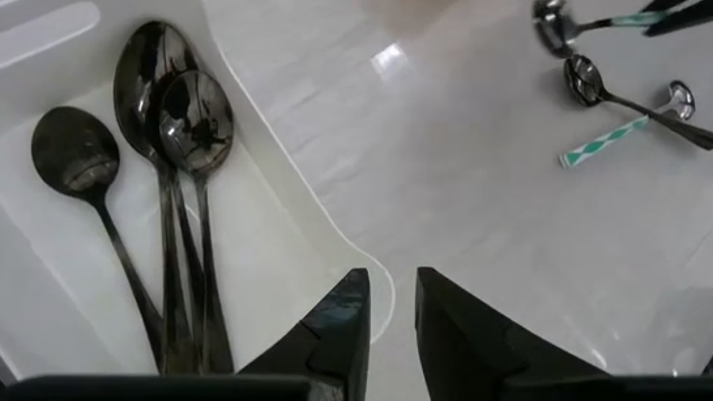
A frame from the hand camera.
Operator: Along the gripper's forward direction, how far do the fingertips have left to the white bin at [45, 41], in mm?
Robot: It's 112 mm.
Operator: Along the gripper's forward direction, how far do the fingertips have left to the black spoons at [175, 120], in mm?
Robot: It's 124 mm.
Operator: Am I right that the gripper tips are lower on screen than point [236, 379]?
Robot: No.
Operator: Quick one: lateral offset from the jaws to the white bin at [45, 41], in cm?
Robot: Roughly 15.0 cm to the left for the white bin at [45, 41].
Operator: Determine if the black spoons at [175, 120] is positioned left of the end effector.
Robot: yes
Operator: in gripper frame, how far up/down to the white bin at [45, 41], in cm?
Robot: The up/down offset of the white bin at [45, 41] from the tool axis, in the end effector's frame, is 6.5 cm up.
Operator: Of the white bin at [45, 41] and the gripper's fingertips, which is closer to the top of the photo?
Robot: The white bin at [45, 41] is closer to the top edge than the gripper's fingertips.
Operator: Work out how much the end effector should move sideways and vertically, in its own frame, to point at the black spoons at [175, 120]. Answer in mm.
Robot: In the end effector's frame, pointing the fingers straight at the black spoons at [175, 120] calls for a shift of 99 mm to the left and 26 mm up.
